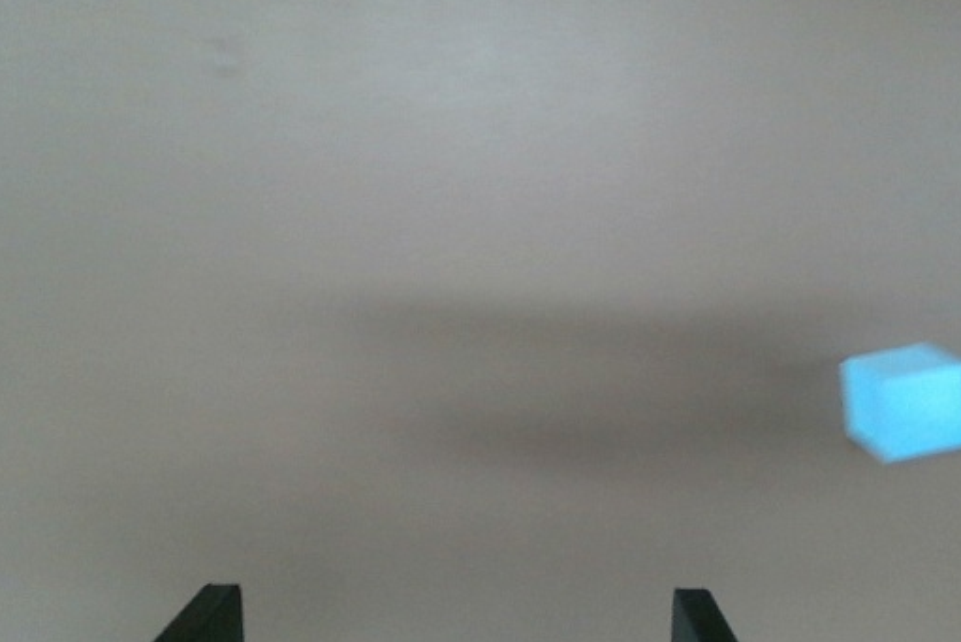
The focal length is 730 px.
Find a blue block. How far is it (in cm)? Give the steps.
Location: (907, 394)
Edge pixels: (899, 349), (919, 456)
Span in the image = sqrt((919 - 899)^2 + (456 - 349)^2) = 109 px
True span ≈ 7.8 cm
Distance from the camera = focal length * true span / span in the image = 730 * 7.8 / 109 = 52.2 cm
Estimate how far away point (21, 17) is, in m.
0.491
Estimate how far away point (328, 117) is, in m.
0.506
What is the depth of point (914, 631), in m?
0.598
